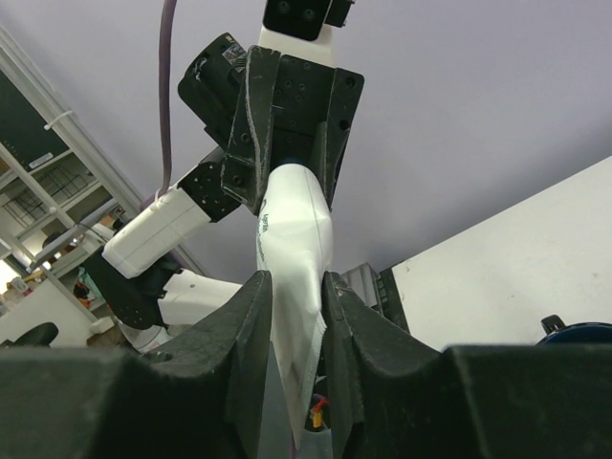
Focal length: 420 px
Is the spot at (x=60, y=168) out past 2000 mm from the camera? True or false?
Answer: True.
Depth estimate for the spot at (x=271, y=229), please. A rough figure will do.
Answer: The spot at (x=271, y=229) lies at roughly 173 mm from the camera.
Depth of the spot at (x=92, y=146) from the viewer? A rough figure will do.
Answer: The estimated depth of the spot at (x=92, y=146) from the camera is 717 mm.
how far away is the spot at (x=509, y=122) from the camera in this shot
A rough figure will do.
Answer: Seen from the camera, the spot at (x=509, y=122) lies at a depth of 701 mm.
